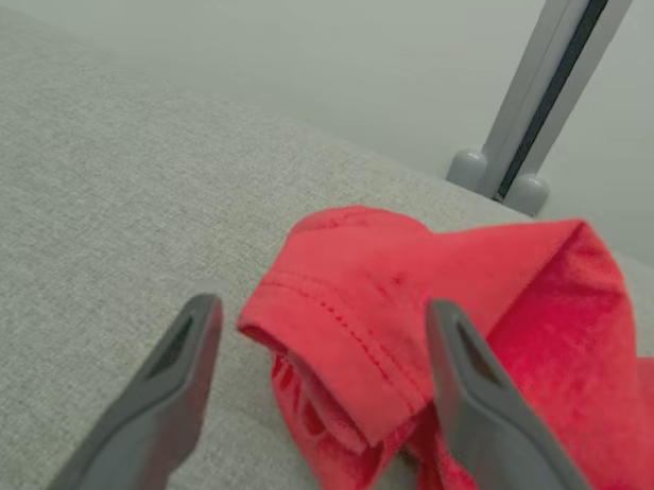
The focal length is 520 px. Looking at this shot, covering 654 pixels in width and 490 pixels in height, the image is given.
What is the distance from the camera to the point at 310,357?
0.114 meters

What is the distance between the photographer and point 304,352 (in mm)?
114

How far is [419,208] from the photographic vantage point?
0.954 ft

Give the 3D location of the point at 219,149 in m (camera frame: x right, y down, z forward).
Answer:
(-0.060, -0.053, 0.295)

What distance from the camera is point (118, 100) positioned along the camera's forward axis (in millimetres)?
319

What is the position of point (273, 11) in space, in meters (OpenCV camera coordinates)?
(-0.061, -0.263, 0.604)

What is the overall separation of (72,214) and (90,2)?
629 millimetres

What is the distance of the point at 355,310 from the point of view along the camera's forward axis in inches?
4.76

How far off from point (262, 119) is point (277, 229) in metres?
0.125

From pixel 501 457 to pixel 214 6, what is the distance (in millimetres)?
667

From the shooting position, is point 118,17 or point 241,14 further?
point 118,17

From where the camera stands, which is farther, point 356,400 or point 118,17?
point 118,17

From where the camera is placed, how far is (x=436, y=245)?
0.136 metres

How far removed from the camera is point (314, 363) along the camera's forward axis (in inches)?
4.50

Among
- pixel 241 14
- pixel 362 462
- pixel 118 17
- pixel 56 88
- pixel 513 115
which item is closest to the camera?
pixel 362 462

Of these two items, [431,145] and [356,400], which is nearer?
[356,400]

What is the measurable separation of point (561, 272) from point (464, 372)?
6.9 cm

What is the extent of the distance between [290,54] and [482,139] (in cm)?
24.3

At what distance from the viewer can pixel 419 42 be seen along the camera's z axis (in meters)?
0.546

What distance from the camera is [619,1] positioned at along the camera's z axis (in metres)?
0.447

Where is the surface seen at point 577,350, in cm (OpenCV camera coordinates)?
(6.9, 2.9, 14.0)

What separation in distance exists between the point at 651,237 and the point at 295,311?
0.541 m

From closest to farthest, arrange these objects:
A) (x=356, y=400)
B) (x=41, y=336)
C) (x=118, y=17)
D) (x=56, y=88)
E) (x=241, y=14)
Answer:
(x=356, y=400), (x=41, y=336), (x=56, y=88), (x=241, y=14), (x=118, y=17)
